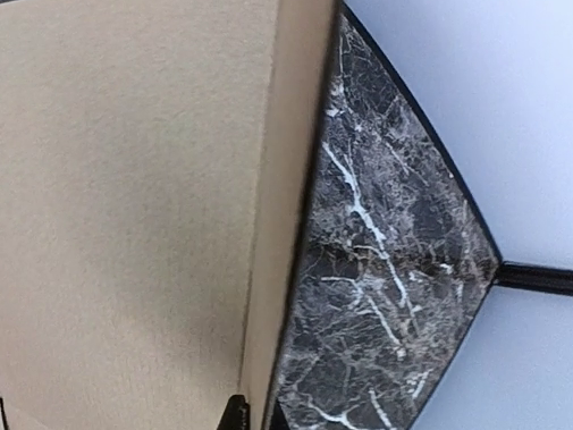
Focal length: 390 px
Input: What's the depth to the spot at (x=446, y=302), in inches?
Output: Approximately 18.5 in
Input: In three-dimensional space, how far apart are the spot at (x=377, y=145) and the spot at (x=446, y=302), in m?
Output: Approximately 0.229 m
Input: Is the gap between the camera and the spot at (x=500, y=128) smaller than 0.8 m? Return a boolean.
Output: True
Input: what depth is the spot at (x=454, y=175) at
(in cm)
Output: Approximately 47.9 cm
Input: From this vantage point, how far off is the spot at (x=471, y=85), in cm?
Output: Approximately 38.6 cm
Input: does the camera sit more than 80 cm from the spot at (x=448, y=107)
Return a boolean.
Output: False
